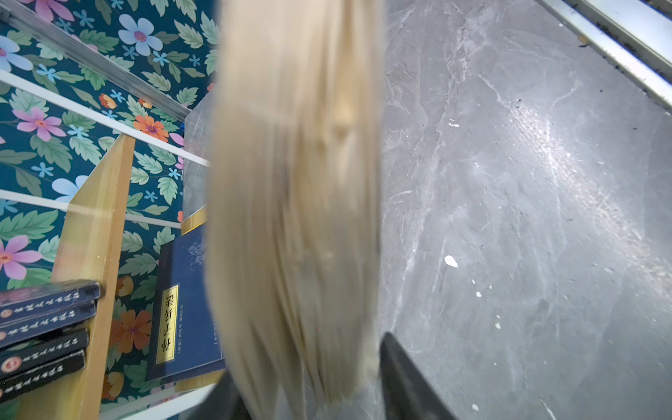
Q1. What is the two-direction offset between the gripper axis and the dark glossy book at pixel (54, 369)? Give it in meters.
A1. Left 0.195 m, down 0.086 m

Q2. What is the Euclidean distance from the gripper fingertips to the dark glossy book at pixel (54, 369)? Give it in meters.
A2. 0.218 m

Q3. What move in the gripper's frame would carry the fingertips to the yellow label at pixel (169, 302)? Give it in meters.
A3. Left 0.219 m, down 0.174 m, forward 0.191 m

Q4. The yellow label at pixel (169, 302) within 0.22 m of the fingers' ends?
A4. Nope

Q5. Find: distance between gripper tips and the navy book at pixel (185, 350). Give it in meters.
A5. 0.293 m

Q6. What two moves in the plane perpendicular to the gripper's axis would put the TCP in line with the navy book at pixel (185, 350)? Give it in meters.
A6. Left 0.172 m, down 0.195 m

